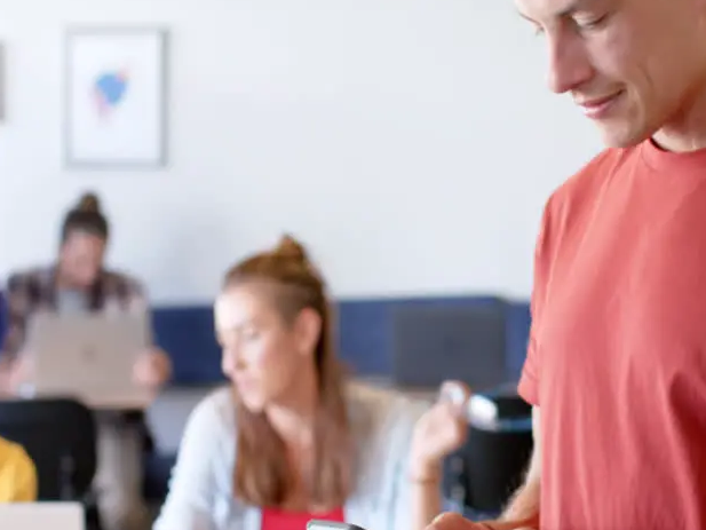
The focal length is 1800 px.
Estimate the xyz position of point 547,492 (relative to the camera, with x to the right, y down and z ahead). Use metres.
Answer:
(0.19, 0.23, 1.79)

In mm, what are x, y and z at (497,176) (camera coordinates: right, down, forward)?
(618, -378, 7692)

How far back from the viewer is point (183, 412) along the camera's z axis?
7.59 metres

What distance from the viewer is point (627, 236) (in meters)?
1.68

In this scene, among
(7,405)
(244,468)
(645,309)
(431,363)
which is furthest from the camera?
(431,363)

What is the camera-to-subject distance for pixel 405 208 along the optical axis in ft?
25.4

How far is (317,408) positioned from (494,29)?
13.8 ft

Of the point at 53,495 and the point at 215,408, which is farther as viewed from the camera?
the point at 53,495

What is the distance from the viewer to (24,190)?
306 inches

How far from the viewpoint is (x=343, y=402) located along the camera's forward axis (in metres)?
3.71

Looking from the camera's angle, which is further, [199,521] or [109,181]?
[109,181]

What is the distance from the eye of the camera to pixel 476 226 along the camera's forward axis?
25.3ft

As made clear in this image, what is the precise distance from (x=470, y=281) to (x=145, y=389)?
1.64m

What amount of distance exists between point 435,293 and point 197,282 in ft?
3.37

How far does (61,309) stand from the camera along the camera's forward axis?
290 inches

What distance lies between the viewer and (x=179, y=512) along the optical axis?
11.8 ft

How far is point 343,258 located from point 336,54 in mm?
875

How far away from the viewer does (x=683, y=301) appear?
1.56 m

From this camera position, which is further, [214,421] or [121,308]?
[121,308]

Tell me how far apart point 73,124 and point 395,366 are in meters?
1.79

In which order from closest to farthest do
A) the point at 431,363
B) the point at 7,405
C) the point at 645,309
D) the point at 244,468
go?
the point at 645,309
the point at 244,468
the point at 7,405
the point at 431,363

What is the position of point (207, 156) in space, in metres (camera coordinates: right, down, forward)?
(-0.63, -0.47, 7.79)

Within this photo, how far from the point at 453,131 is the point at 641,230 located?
605cm
